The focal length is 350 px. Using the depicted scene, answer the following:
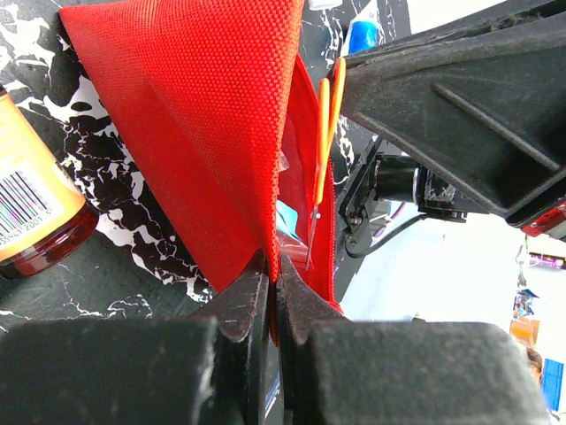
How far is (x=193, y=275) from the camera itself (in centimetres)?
24.8

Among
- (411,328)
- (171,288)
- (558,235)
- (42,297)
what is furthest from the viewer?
(171,288)

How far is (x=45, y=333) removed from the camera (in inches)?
1.29

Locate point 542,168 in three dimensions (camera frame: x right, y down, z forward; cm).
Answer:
(8.8, -1.5, 11.3)

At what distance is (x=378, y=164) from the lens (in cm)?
46.1

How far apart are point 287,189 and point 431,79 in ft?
0.28

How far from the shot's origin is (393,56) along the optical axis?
11.3 centimetres

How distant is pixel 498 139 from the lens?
0.12 metres

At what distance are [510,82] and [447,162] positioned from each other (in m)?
0.03

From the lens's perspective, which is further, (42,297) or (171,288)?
(171,288)

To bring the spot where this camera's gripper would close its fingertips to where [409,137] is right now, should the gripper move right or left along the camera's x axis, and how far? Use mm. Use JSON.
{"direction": "right", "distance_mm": 49}

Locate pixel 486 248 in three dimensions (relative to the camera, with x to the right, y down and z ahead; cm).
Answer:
(89.8, 14.3, 146.6)

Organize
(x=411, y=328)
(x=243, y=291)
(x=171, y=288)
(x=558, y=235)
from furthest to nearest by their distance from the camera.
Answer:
(x=171, y=288) → (x=558, y=235) → (x=243, y=291) → (x=411, y=328)

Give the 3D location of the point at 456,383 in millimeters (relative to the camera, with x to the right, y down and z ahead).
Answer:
(16, 15, 30)

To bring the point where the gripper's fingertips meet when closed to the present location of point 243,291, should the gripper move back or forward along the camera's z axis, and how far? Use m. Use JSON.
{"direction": "back", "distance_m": 0.053}

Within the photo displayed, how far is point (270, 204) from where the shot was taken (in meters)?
0.10

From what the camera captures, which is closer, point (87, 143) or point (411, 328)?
point (411, 328)

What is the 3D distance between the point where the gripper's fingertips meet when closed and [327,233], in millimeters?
40

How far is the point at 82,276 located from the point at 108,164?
0.06 metres

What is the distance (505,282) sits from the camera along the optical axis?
1.92 m

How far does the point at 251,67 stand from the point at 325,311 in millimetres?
65

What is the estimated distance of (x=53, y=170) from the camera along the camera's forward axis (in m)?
0.13

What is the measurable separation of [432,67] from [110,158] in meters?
0.16

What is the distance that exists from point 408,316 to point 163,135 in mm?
747

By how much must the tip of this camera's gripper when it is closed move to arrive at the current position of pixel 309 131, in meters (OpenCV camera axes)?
(0.018, -0.059, 0.019)

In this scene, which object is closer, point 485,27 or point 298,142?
point 485,27

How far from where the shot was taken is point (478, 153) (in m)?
0.12
